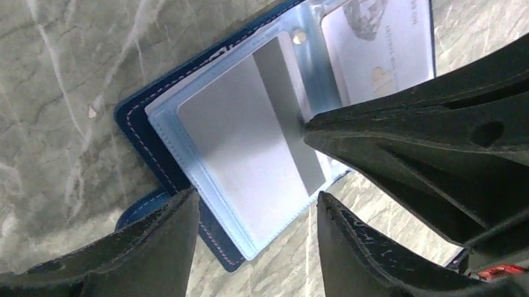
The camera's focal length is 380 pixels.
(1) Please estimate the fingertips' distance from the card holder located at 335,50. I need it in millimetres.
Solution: 69 mm
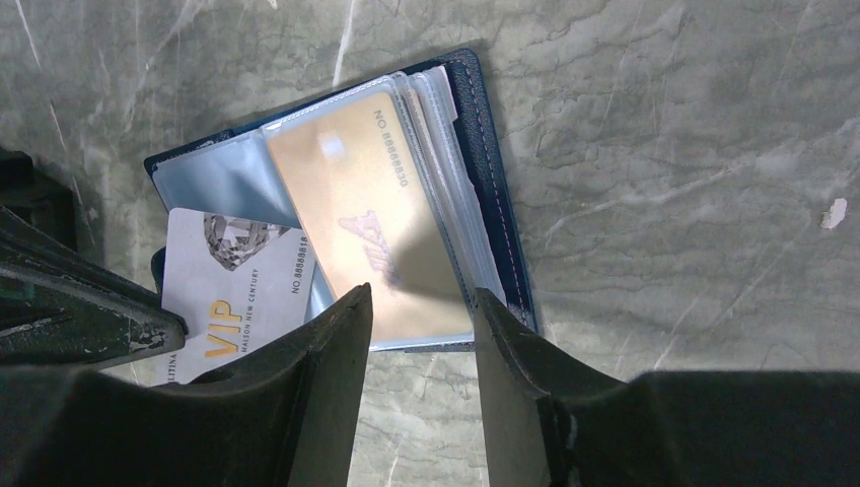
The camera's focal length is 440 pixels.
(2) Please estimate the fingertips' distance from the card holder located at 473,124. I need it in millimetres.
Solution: 59 mm
